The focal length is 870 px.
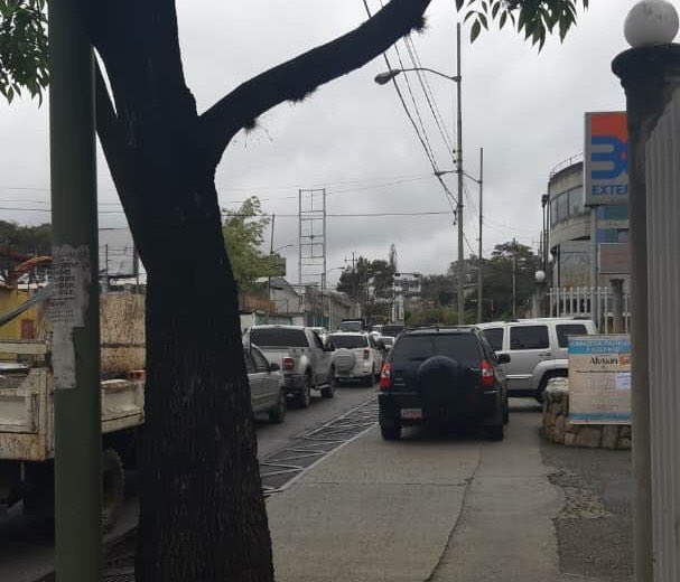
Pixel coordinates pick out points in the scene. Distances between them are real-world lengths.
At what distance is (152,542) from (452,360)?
28.6 ft

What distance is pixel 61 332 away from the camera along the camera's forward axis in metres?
4.24

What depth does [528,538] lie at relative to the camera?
23.7 ft

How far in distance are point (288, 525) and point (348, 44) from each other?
4741 millimetres

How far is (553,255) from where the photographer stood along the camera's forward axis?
59.8 meters

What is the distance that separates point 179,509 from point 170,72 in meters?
2.20

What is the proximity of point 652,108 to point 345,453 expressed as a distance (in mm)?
8314

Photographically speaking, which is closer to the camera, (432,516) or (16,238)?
(432,516)

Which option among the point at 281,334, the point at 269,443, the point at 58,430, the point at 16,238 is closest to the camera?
the point at 58,430

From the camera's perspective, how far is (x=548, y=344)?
17578 mm

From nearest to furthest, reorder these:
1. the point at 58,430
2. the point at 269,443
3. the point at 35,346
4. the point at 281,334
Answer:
the point at 58,430, the point at 35,346, the point at 269,443, the point at 281,334

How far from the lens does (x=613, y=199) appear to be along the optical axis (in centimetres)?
735

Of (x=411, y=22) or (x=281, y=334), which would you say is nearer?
(x=411, y=22)

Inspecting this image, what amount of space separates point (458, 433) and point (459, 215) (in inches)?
776

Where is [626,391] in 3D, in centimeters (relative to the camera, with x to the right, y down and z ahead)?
(396, 139, 1209)

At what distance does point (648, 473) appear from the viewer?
4645mm

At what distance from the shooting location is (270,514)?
835cm

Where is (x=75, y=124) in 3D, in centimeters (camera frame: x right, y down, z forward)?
(-129, -81, 427)

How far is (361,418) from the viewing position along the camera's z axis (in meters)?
17.5

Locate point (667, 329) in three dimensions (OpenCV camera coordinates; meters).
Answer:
(1.51, 0.18, 4.03)

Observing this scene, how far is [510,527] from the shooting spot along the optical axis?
7609mm

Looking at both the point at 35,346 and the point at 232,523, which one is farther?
the point at 35,346

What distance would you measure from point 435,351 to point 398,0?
357 inches
